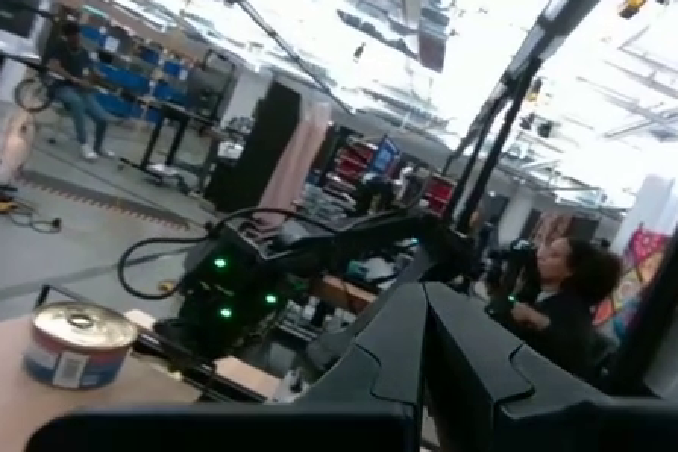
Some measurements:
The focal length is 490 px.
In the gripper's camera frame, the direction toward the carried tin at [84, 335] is down.
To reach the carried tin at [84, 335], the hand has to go left.
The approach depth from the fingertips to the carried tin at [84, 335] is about 27.5 cm.
